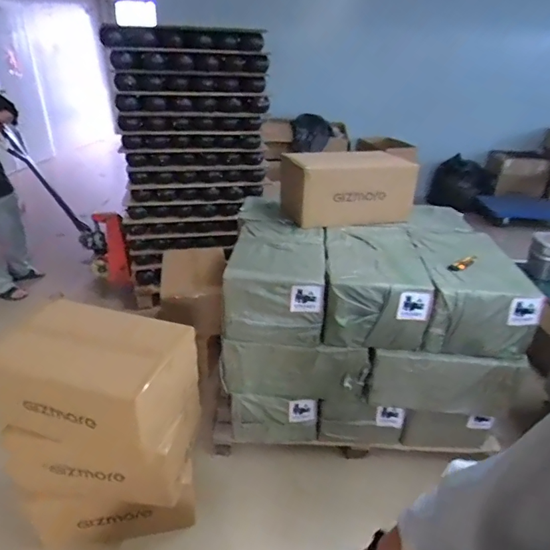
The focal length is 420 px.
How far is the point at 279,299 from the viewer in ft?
4.61

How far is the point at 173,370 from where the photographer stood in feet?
4.00

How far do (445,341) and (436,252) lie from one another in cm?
36.9

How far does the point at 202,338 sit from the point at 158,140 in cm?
130.5

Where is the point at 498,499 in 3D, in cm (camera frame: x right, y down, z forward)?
(20.4, 20.5, 38.1)

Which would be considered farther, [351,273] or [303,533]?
[303,533]

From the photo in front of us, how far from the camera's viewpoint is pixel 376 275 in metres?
1.42

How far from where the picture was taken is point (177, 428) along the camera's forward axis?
50.30 inches

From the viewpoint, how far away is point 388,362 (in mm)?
1504

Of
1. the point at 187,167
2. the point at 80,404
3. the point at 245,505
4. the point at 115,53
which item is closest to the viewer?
the point at 80,404

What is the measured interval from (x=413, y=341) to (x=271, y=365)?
514 mm

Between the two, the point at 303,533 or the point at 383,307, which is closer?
the point at 383,307

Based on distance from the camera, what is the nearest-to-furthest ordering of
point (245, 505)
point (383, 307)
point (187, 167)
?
point (383, 307)
point (245, 505)
point (187, 167)

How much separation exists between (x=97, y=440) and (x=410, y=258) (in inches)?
48.22

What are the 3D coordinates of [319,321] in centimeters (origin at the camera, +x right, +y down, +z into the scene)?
(15.4, 16.1, 143.2)

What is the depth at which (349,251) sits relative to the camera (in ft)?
5.23

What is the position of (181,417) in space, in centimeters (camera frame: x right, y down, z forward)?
(-29.0, 44.3, 129.6)

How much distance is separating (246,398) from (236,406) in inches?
2.04

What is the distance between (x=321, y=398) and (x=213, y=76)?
1963mm

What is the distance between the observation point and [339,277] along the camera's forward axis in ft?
4.64

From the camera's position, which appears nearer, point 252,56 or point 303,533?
point 303,533

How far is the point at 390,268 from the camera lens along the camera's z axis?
148.6 centimetres

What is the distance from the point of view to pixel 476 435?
168.9cm
